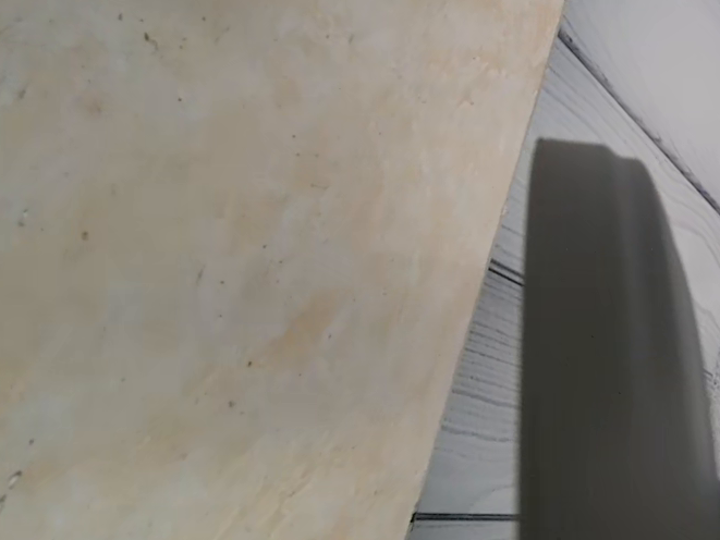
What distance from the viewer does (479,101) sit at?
48.4cm

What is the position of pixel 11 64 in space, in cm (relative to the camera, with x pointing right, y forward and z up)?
(-8.0, 22.1, 4.9)

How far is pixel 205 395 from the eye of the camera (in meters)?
0.33

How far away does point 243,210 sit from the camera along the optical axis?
0.32 metres

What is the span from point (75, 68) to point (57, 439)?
109mm

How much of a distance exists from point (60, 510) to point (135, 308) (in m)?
0.06

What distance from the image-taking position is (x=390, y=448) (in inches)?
20.68

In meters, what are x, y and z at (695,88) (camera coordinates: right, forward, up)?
(0.310, 0.627, 0.158)

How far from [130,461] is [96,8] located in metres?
0.15

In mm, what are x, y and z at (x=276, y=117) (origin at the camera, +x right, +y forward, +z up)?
(-29, 315, 57)

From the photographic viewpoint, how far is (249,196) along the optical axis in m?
0.32

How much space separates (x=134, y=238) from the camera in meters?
0.27

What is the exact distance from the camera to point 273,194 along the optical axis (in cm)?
32.9

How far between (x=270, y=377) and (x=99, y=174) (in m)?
0.14

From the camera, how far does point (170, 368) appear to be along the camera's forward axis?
310mm

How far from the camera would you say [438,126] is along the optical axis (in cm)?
44.4

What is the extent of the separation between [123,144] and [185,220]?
0.132 feet

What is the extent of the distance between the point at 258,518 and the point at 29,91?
0.772ft
